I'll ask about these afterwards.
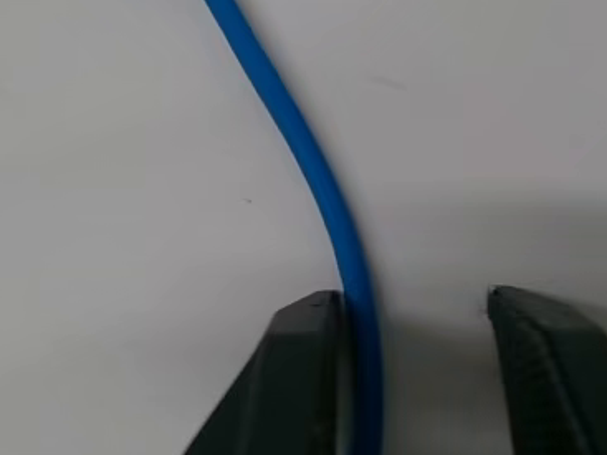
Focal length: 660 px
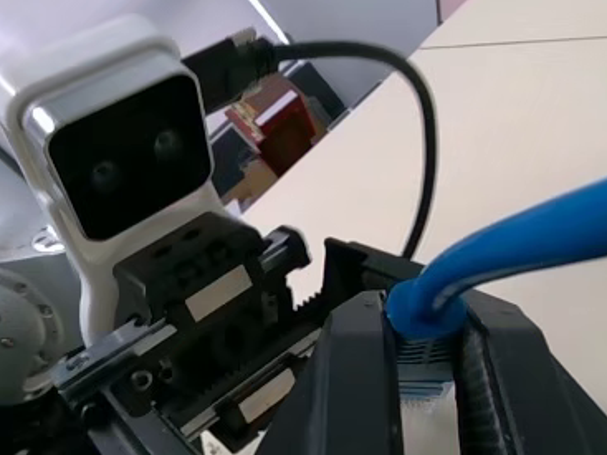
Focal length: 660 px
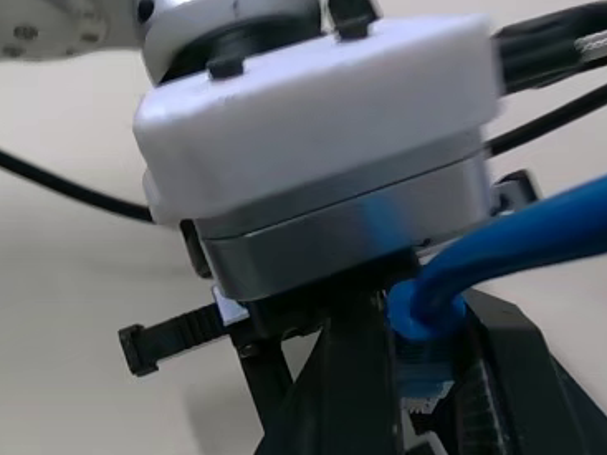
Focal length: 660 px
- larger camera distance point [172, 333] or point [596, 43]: Point [172, 333]
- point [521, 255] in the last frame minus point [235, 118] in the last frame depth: -3 cm
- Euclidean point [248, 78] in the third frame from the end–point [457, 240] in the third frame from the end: 4 cm
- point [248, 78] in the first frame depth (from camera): 11 cm
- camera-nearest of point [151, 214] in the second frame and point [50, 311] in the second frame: Point [151, 214] in the second frame
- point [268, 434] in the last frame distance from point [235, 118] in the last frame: 4 cm
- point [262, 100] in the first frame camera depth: 11 cm
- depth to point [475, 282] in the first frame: 10 cm
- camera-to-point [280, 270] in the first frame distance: 11 cm
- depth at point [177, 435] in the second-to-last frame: 15 cm
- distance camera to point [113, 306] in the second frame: 19 cm
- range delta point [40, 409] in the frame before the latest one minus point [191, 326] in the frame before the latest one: 11 cm
